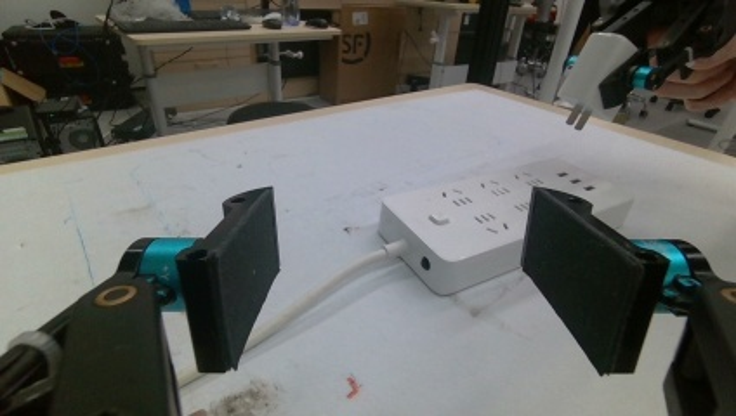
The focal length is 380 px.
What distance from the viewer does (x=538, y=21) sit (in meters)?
2.10

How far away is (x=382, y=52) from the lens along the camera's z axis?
2739 mm

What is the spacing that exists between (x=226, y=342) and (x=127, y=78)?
283.6 centimetres

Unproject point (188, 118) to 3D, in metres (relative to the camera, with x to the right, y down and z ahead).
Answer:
(-1.088, -0.541, 2.268)

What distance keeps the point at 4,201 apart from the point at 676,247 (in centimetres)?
43.4

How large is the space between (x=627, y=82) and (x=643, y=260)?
255mm

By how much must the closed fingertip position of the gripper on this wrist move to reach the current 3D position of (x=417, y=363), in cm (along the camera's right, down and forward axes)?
(1.7, 7.8, 9.3)

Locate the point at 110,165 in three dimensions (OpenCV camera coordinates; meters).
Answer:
(-0.259, -0.043, 0.375)

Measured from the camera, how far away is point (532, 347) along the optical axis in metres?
0.22

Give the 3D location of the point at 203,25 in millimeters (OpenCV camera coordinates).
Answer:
(-593, -660, 1349)

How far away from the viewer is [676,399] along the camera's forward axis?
65mm

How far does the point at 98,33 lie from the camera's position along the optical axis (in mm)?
2165

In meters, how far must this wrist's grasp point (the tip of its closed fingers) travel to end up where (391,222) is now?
0.17

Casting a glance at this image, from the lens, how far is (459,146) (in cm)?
47.3

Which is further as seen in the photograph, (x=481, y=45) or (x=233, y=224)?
(x=481, y=45)

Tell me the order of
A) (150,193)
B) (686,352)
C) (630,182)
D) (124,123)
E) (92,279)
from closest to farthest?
1. (686,352)
2. (92,279)
3. (150,193)
4. (630,182)
5. (124,123)

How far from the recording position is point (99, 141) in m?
1.43

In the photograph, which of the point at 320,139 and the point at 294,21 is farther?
the point at 294,21

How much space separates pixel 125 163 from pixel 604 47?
434mm

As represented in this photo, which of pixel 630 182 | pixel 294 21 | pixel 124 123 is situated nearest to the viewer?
pixel 630 182

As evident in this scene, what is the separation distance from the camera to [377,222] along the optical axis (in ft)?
1.04

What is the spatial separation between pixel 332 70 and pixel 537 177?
2496mm

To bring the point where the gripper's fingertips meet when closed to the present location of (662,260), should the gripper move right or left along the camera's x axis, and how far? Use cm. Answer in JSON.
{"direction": "right", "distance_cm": 4.3}

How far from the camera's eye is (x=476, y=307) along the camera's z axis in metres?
0.24

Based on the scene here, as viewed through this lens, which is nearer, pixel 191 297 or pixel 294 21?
pixel 191 297

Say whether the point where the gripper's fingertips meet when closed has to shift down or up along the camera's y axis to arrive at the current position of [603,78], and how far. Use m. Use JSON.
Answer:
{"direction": "up", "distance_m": 0.099}

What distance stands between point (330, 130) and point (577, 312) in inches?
17.16
